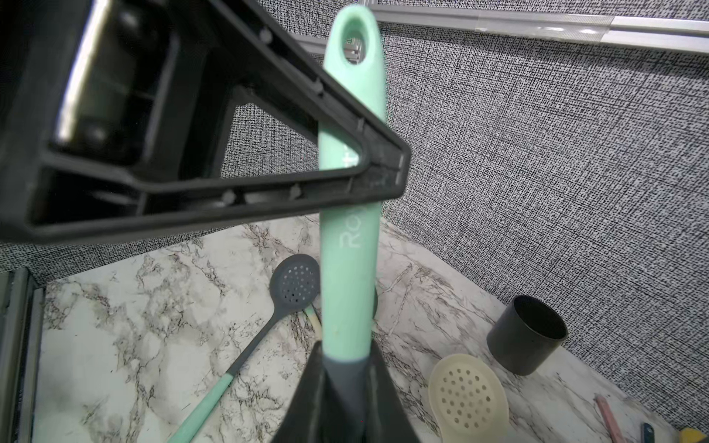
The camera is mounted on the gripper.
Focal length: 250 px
(1) Guess how far point [595, 26] is from the lens. [cm]
Solution: 35.7
(2) Under 90 centimetres from the camera, point [413, 140]? (Y/N)
Solution: Y
(3) Please report how much more distance separates the camera from point [455, 136] than from point [112, 325]. [cm]
Solution: 19.8
(4) Point [263, 387] closer than 20 centimetres to the lens? (Y/N)
Solution: N
(5) What's the camera's distance to point [520, 205], in cm?
Solution: 52.2
(6) How far does the camera sit from point [281, 366], in cm?
Solution: 38.3
